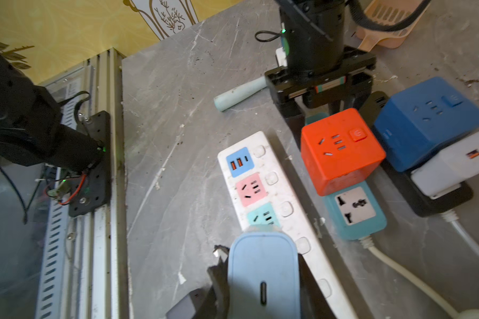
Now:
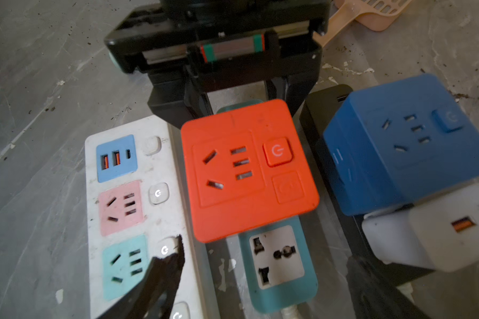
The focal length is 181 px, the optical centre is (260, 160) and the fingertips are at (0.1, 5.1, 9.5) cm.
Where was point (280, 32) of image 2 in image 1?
[352, 75]
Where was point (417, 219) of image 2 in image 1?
[444, 155]
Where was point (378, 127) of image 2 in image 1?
[411, 110]
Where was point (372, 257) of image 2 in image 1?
[423, 196]
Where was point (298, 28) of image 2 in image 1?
[361, 72]
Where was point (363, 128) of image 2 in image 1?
[402, 113]
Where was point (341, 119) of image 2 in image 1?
[387, 111]
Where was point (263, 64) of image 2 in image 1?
[343, 89]
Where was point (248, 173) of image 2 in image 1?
[343, 146]
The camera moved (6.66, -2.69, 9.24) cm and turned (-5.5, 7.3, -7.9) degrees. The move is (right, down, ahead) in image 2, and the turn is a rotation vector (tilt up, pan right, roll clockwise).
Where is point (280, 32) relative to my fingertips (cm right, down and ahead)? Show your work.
In image 1: (352, 75)
Lens distortion: small
With the camera's turn undone = (352, 75) rotated by (5.5, -7.3, 7.9) degrees = (340, 71)
Disparity in x = 340 - 280 = 60 px
Pixels from centre = 340 - 260 = 80 px
Depth = (focal length * move right - pixels from centre * move ahead) / disparity = (181 * 6.66 - 80 * 9.24) / 60 = (1205.46 - 739.2) / 60 = 466.26 / 60 = 7.8 cm
Right of the camera ≈ 0.9 cm
Down from the camera ≈ -5.2 cm
From the fingertips = (right, down, depth) - fingertips = (0.9, -5.2, 7.8) - (0.1, 5.1, 9.5) = (0.8, -10.3, -1.7) cm
Between the fingers? no
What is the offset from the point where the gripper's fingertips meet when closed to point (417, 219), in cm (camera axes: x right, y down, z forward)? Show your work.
In image 1: (444, 155)
Lens distortion: small
With the camera's turn undone = (444, 155) rotated by (5.5, -7.3, 7.9) degrees = (403, 160)
Disparity in y = 160 - 219 = -59 px
Pixels from centre = 160 - 160 = 0 px
Depth = (focal length * move down - pixels from centre * move ahead) / disparity = (181 * (-2.69) - 0 * 9.24) / (-59) = (-486.89 - 0) / (-59) = -486.89 / (-59) = 8.3 cm
Right of the camera ≈ 7.2 cm
Down from the camera ≈ 2.5 cm
From the fingertips = (right, down, depth) - fingertips = (7.2, 2.5, 8.3) - (0.1, 5.1, 9.5) = (7.1, -2.6, -1.2) cm
Between the fingers? no
